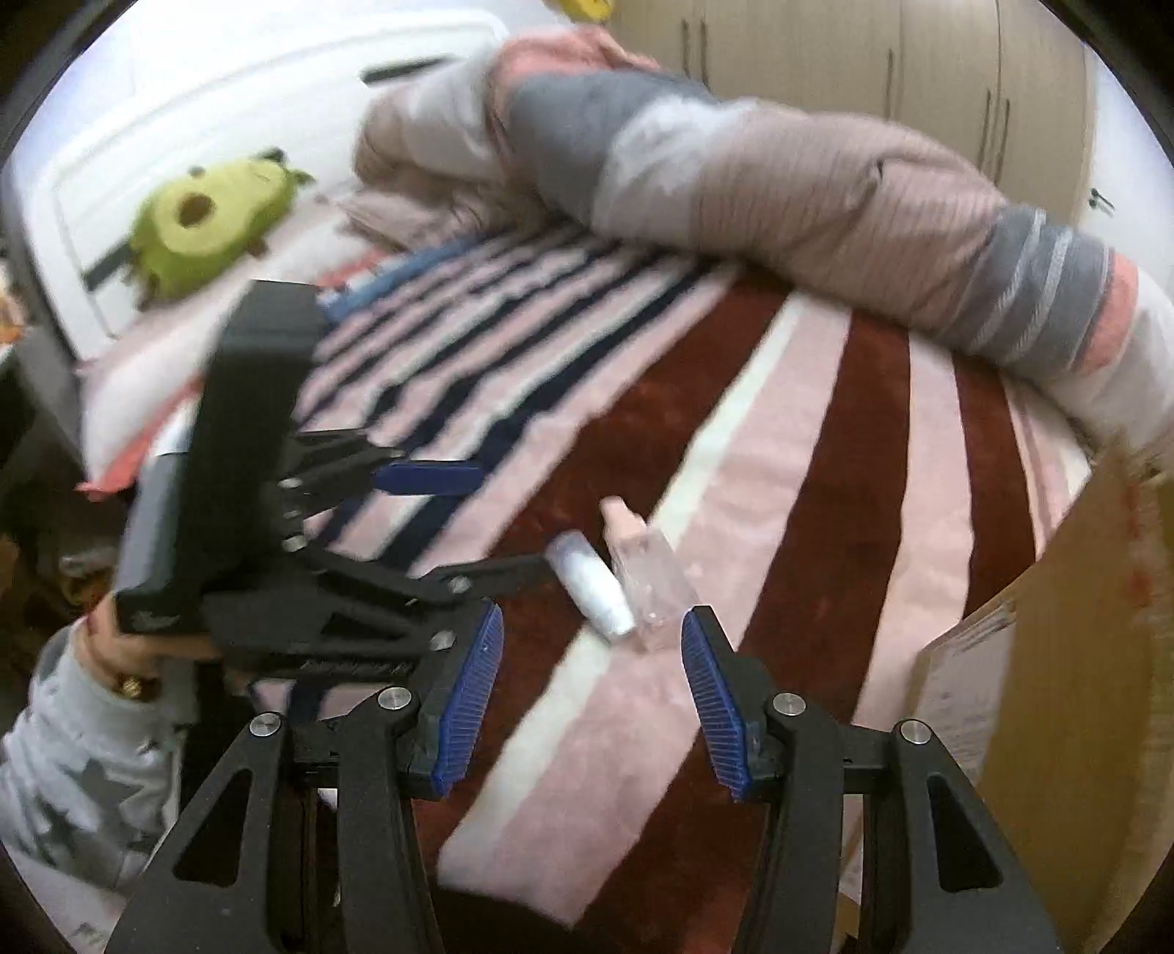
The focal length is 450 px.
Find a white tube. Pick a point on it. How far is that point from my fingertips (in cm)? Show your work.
Where the fingertips would meet: pixel (589, 625), depth ≈ 12.9 cm
White tube: pixel (593, 583), depth ≈ 22.6 cm
Ahead = object depth − fingertip depth = 22.6 − 12.9 = 9.7 cm
Right of the fingertips ≈ 0.3 cm
Down from the fingertips ≈ 0.5 cm
Total distance = √(ahead² + right² + down²) = √(9.7² + 0.3² + 0.5²) = 9.7 cm
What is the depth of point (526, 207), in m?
0.61
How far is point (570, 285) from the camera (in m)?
0.49
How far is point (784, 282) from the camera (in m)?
0.48
